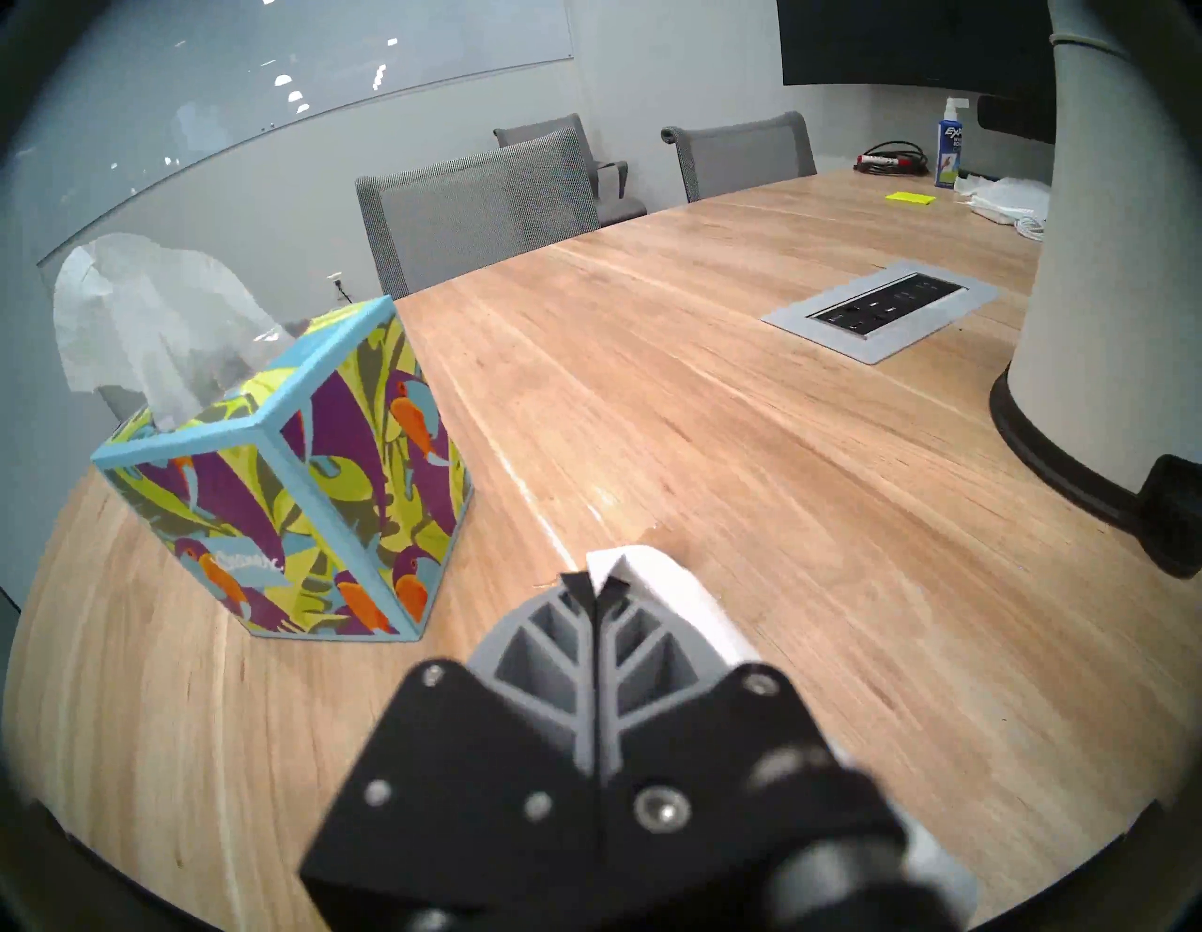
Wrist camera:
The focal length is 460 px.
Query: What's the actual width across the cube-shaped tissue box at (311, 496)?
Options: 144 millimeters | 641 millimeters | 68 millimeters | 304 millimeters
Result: 144 millimeters
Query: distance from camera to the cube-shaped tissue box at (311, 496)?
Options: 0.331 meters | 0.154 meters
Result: 0.154 meters
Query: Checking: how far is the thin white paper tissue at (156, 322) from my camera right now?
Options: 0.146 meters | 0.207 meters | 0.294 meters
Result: 0.146 meters
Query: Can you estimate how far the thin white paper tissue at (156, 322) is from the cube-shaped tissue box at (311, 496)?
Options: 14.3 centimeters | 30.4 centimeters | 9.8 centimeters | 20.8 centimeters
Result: 9.8 centimeters
